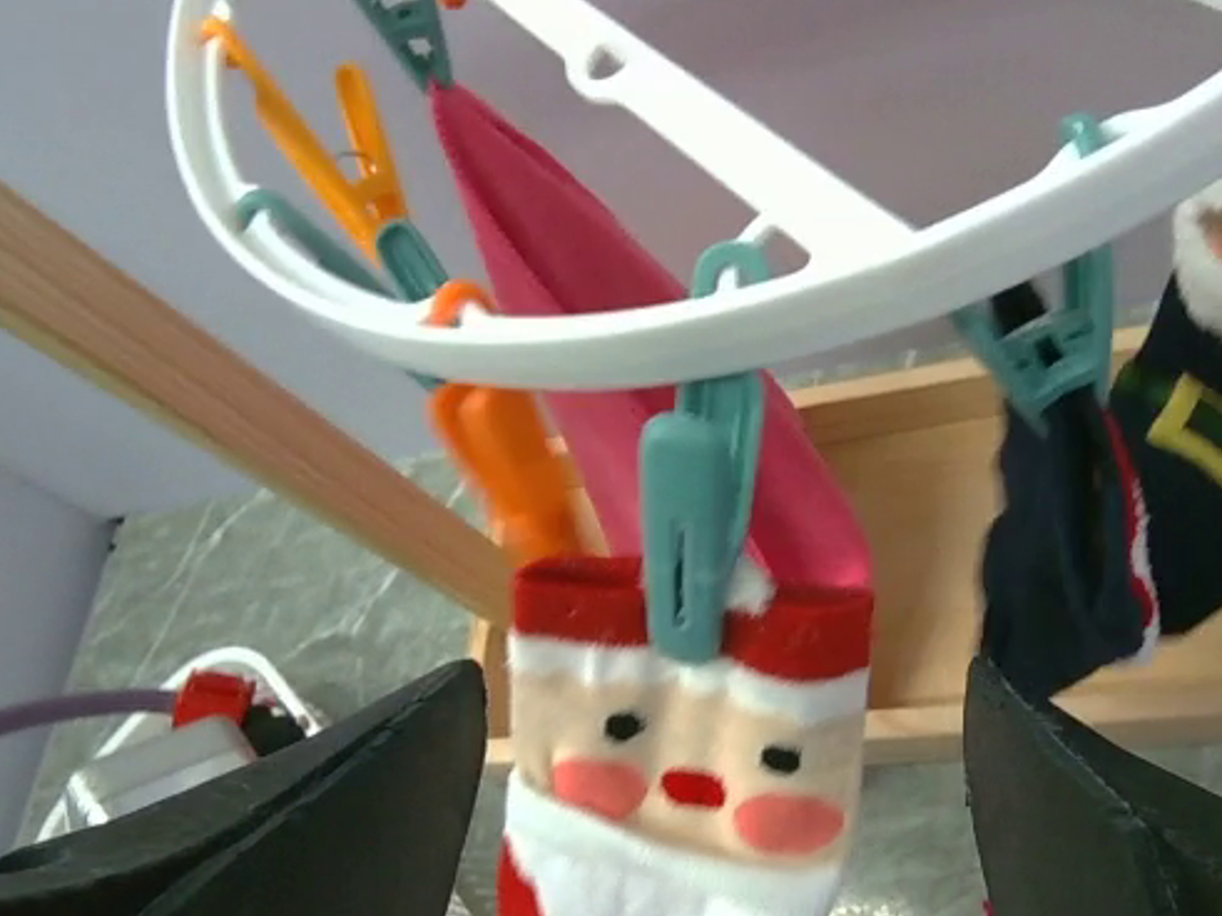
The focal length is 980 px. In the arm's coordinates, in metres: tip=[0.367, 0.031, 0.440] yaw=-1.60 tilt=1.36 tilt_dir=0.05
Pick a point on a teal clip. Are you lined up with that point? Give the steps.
Teal clip: at (698, 506)
Going straight down, the gripper lands at: (788, 740)
Gap right in the picture ≈ -0.002 m
Gap up in the picture ≈ 0.029 m
Picture right, in the arm's axes = (cos(yaw), sin(yaw)) = (cos(-1.60), sin(-1.60)) = (-0.029, -1.000)
Picture up, in the arm's axes = (-sin(yaw), cos(yaw)) = (1.000, -0.029)
Move = gap right · picture right + gap up · picture up = -0.002 · (-0.029, -1.000) + 0.029 · (1.000, -0.029) = (0.029, 0.001) m
New position = tip + move = (0.367, 0.031) + (0.029, 0.001) = (0.396, 0.032) m
Distance to move = √(0.029² + 0.001²) = 0.029 m
Lined up (within 0.02 m)? 0.029 ≥ 0.02, so no
